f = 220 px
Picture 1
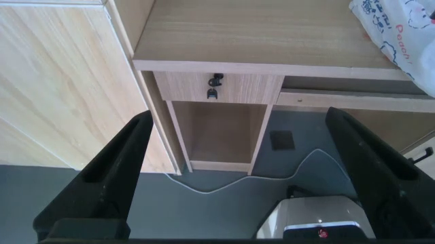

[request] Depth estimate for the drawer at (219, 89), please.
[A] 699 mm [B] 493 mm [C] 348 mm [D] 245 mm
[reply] [B] 493 mm
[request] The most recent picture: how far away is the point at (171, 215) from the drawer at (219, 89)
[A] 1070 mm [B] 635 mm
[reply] [B] 635 mm
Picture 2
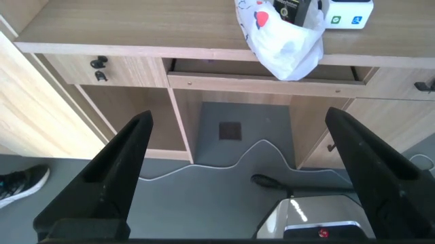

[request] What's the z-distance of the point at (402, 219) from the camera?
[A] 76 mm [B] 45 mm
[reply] [A] 76 mm
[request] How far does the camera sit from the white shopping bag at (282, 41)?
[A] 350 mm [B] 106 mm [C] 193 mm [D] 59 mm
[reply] [A] 350 mm
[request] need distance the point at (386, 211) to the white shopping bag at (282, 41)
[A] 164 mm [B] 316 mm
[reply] [B] 316 mm
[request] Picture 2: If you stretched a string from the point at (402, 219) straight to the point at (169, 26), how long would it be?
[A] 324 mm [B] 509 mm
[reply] [B] 509 mm
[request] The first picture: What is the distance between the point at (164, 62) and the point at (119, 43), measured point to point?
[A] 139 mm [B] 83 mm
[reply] [B] 83 mm
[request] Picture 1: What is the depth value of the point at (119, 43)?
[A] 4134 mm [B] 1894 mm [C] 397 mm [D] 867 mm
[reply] [C] 397 mm
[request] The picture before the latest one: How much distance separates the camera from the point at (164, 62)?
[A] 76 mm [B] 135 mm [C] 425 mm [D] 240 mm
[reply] [C] 425 mm
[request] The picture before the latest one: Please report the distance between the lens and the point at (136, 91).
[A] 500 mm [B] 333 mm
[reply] [A] 500 mm
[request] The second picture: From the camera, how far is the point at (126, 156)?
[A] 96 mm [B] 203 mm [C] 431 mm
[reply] [A] 96 mm
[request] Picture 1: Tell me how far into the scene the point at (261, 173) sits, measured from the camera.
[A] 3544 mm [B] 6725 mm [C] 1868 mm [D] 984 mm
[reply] [D] 984 mm
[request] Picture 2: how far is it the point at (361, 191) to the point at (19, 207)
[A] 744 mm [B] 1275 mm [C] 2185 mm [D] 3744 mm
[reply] [B] 1275 mm
